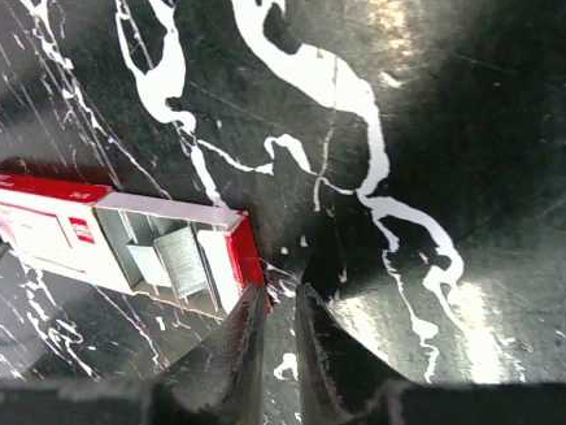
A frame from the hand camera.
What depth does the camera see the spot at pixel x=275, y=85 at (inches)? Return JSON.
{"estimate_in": 4.4}

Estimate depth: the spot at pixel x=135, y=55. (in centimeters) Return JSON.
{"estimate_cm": 12.9}

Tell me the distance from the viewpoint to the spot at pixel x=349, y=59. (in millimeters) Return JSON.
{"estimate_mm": 101}

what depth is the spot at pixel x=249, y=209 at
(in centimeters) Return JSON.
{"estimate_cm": 14.1}

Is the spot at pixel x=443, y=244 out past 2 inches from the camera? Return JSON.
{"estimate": true}

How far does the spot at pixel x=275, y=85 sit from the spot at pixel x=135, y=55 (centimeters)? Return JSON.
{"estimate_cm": 4.0}

